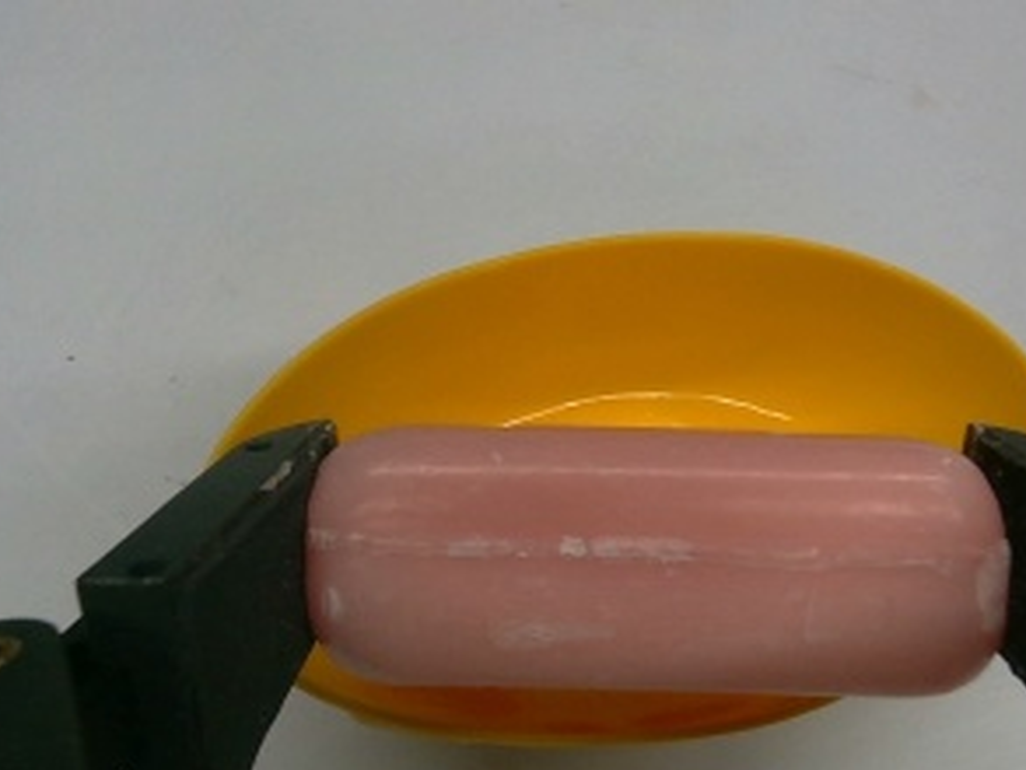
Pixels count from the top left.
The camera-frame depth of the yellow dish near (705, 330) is 135 millimeters.
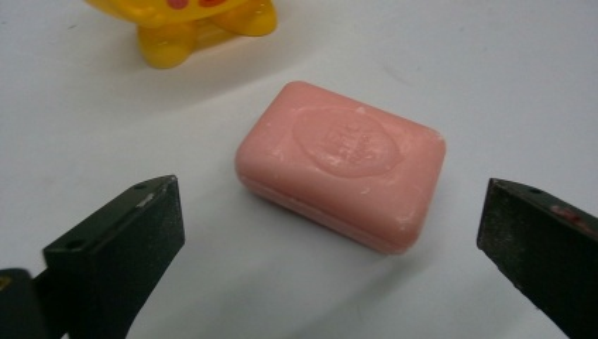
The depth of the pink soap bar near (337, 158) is 116 millimeters.
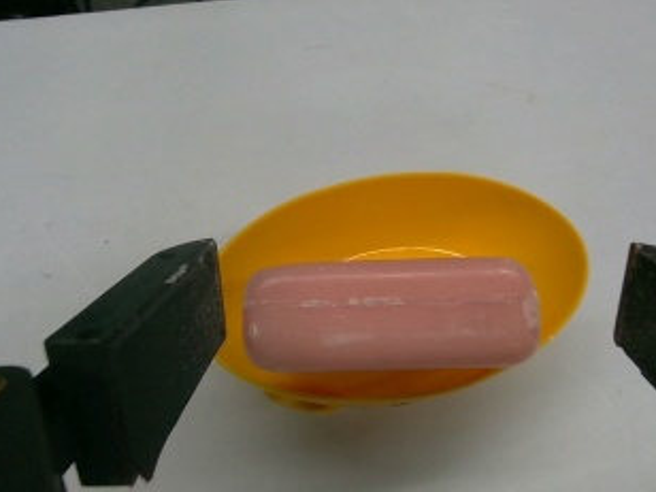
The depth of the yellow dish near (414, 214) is 173 millimeters.
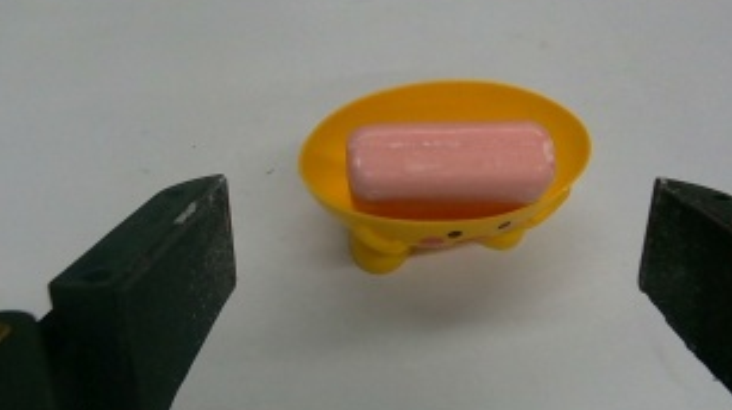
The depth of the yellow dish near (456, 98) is 245 millimeters.
